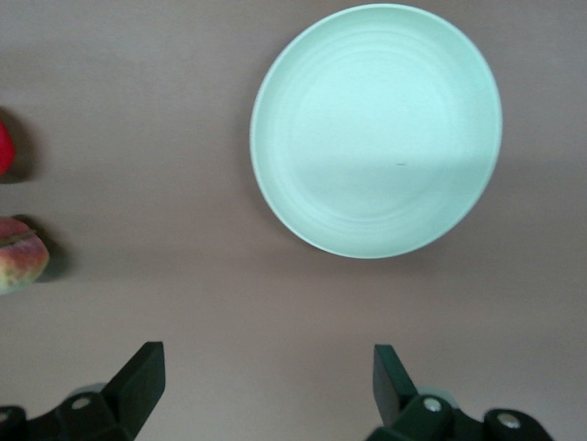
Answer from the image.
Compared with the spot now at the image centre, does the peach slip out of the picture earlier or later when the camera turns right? Earlier.
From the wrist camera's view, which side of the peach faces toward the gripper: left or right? Right.
